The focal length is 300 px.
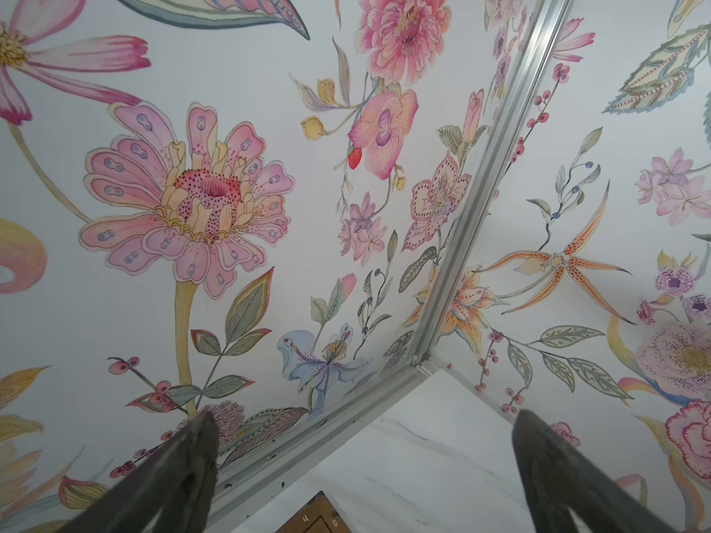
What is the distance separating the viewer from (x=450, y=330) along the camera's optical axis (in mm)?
630

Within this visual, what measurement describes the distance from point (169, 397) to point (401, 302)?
1.196 ft

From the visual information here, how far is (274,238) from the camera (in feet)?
0.98

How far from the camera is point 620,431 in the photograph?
1.477ft

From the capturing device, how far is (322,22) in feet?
0.79

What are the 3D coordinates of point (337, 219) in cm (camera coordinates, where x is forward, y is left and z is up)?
(34.6, 2.0, 5.1)

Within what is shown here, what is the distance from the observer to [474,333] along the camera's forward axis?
59.6 cm

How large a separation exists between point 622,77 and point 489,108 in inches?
6.93

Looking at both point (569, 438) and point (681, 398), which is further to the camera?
point (569, 438)

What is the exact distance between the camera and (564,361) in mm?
494

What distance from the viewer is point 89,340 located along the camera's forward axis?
9.04 inches

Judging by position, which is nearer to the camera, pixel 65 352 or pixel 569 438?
pixel 65 352

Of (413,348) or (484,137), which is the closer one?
(484,137)

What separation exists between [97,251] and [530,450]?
263 mm

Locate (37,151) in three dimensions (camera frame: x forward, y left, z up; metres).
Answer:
(0.171, 0.175, 0.060)

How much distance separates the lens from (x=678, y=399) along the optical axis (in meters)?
0.40

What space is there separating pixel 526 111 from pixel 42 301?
24.39 inches

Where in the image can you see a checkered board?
[314, 520]
